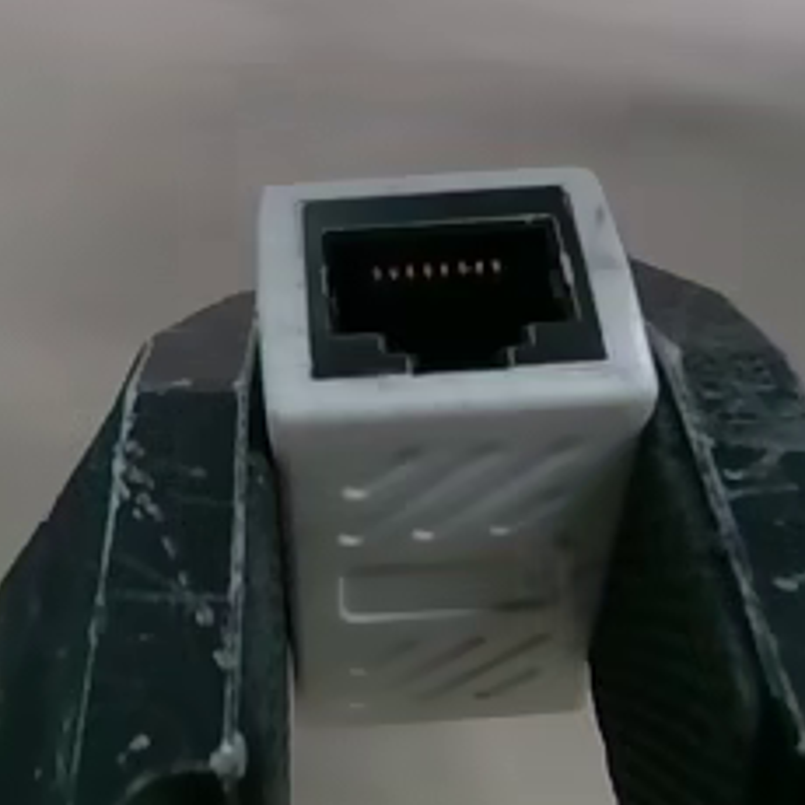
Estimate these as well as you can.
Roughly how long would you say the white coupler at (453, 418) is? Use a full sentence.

In real life, the white coupler at (453, 418) is about 3.4 cm long.

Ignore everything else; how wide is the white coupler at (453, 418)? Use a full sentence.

To fit around the white coupler at (453, 418), the fingers should spread 2.0 cm.

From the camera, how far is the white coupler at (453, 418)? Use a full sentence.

The range from the camera to the white coupler at (453, 418) is 7.3 cm.

